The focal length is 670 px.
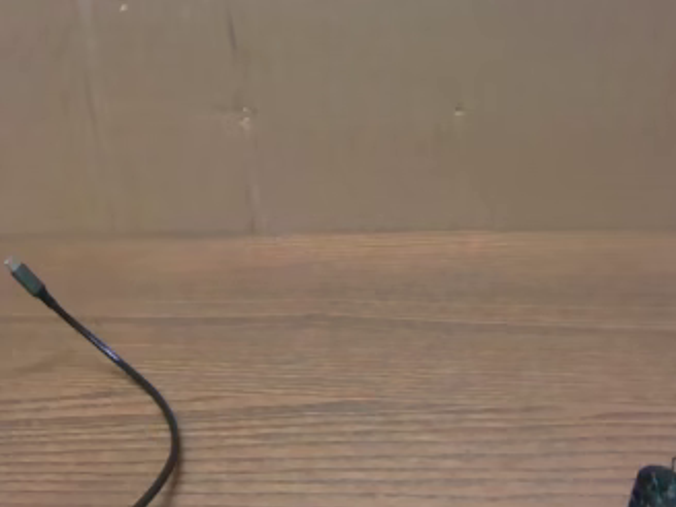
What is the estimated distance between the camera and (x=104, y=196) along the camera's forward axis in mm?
667

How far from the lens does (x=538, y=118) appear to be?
58.2cm

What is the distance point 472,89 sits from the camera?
579 millimetres

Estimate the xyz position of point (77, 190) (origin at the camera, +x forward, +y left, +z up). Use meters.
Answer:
(0.669, 0.266, 0.064)

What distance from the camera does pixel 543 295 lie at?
0.512 meters

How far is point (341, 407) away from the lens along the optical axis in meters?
0.408

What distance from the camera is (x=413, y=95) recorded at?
23.09 inches

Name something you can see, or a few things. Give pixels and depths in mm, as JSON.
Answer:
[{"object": "plain brown wall", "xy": [477, 52], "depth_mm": 565}]

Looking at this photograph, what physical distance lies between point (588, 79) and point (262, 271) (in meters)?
0.316

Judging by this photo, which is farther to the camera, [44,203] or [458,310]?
[44,203]

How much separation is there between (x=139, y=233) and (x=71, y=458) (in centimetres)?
33.5

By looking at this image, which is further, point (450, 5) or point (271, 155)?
point (271, 155)

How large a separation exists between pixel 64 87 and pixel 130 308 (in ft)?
0.786

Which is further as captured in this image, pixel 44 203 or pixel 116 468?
pixel 44 203

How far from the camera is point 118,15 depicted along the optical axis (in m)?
0.589

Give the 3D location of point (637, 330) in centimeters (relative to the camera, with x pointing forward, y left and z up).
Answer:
(46.3, -20.2, -5.2)

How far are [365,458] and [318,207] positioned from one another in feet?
1.047

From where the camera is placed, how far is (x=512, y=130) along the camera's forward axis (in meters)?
0.589
